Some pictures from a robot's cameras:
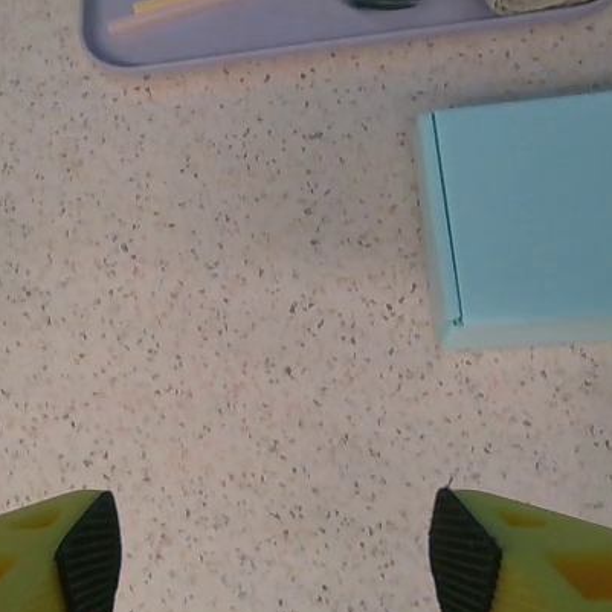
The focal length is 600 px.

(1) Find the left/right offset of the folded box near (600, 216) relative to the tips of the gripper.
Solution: Right: 14.0 centimeters.
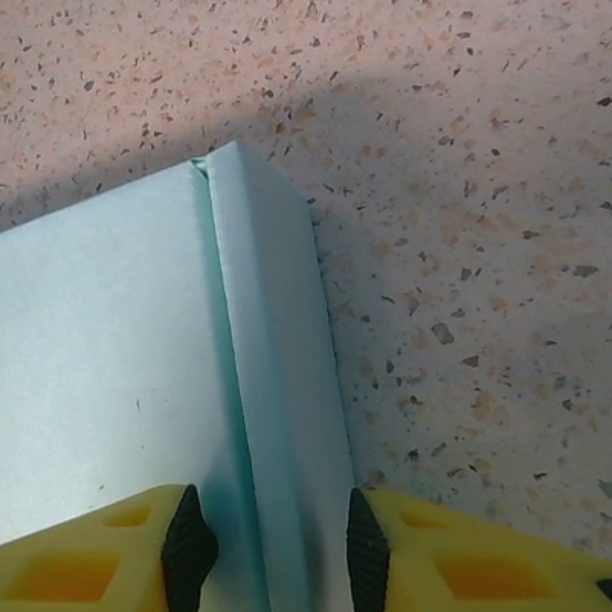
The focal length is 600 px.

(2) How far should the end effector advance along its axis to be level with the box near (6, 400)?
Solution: 2.6 centimeters.
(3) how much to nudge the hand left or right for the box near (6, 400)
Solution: Left: 5.2 centimeters.
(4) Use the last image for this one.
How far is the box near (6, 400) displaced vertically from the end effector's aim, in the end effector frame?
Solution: Up: 0.3 centimeters.
